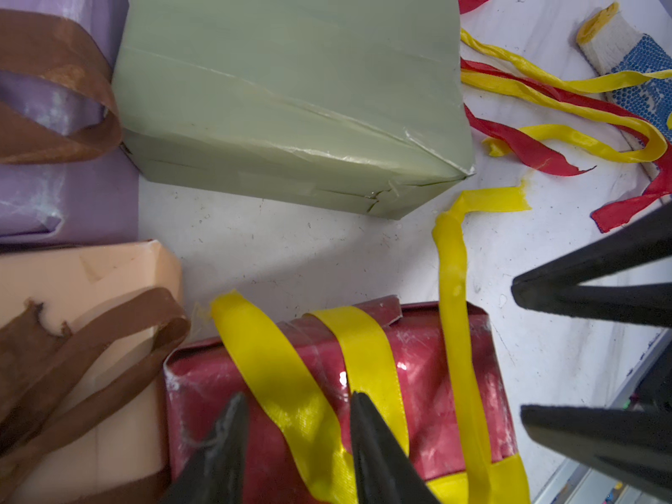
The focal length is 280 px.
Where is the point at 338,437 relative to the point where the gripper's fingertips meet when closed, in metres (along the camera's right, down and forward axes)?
(0.011, 0.012, 0.006)

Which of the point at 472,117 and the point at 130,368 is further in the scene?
the point at 472,117

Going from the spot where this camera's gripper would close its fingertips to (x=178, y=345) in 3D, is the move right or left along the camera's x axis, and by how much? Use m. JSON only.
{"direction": "left", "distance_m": 0.046}

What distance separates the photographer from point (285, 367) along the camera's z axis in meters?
0.10

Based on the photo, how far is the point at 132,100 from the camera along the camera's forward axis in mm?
108

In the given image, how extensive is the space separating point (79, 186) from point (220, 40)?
0.09 m

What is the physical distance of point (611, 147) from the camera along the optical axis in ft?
0.98

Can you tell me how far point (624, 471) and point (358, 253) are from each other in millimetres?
141

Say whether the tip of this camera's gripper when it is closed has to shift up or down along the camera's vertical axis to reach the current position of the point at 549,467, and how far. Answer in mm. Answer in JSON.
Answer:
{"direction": "down", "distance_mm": 94}

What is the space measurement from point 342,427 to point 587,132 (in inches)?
13.39

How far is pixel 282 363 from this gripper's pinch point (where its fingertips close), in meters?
0.02

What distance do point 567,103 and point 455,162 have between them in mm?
208

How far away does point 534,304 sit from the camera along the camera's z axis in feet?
0.41

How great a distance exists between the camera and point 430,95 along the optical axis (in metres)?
0.15

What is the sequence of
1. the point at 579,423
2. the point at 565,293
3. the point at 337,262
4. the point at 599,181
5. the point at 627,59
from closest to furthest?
1. the point at 579,423
2. the point at 565,293
3. the point at 337,262
4. the point at 599,181
5. the point at 627,59

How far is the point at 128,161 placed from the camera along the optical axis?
0.460ft

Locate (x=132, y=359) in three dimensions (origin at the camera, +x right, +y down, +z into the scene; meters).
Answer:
(-0.071, 0.035, 0.092)

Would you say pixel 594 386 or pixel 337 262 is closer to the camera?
pixel 337 262

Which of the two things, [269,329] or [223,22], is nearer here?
[269,329]

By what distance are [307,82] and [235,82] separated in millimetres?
33

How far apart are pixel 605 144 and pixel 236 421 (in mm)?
359

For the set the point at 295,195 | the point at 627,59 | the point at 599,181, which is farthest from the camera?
the point at 627,59

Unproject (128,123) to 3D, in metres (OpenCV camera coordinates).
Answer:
(-0.087, -0.050, 0.108)

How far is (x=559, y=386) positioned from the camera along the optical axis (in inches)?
9.27

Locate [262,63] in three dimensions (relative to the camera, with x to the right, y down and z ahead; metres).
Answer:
(-0.035, -0.082, 0.128)

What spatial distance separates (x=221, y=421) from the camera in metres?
0.08

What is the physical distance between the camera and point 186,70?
116 mm
